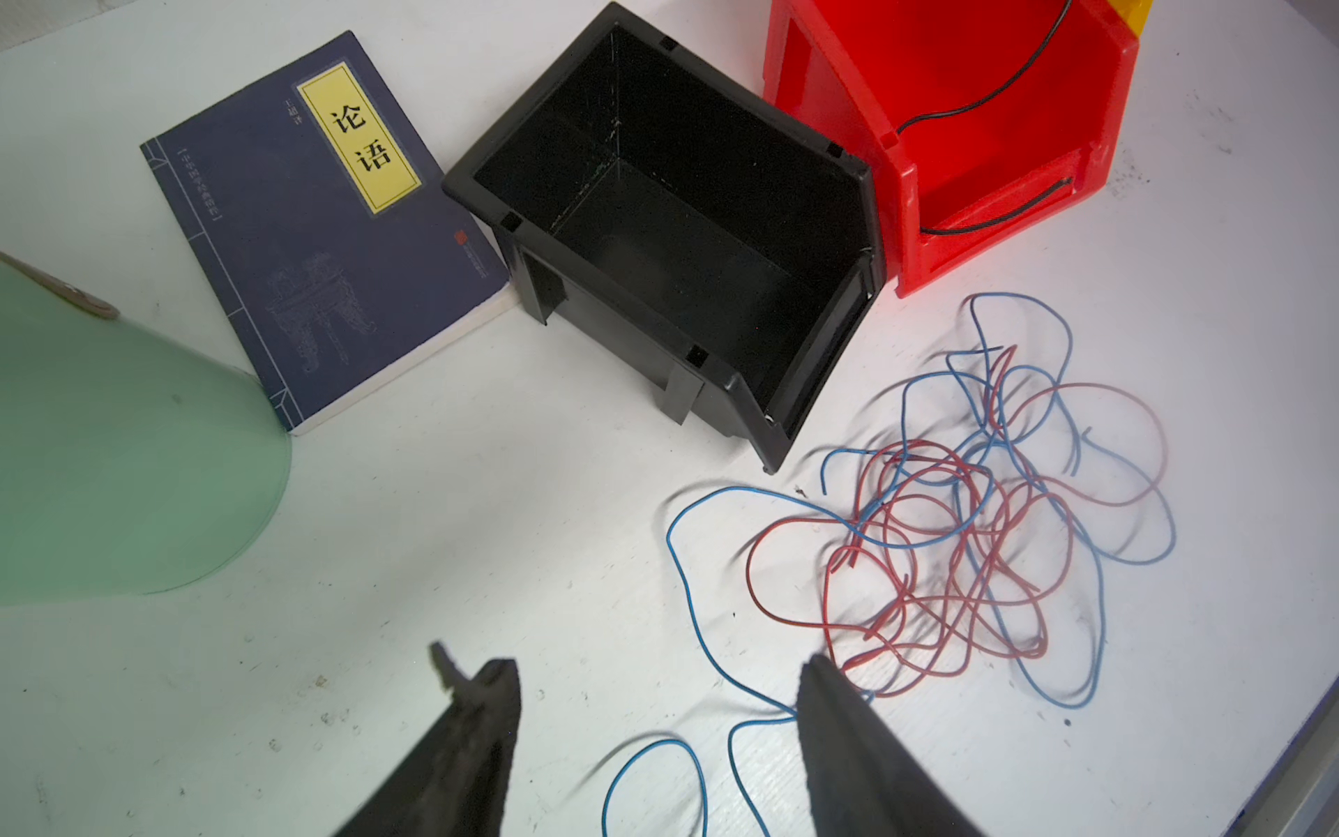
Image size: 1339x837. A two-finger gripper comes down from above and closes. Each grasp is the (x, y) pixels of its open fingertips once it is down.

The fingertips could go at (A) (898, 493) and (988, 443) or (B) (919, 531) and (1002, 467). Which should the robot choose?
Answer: B

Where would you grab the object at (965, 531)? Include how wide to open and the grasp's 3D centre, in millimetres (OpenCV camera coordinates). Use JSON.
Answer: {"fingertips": [[929, 525], [992, 471]], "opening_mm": 48, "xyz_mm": [158, 42, 246]}

